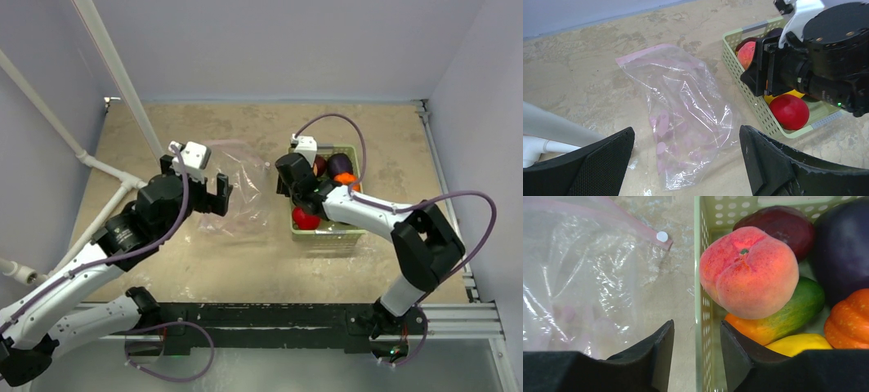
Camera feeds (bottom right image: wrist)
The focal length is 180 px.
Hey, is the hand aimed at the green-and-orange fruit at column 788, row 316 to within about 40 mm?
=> no
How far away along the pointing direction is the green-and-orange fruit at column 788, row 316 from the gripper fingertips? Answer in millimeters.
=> 20
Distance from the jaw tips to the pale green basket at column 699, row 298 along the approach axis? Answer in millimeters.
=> 25
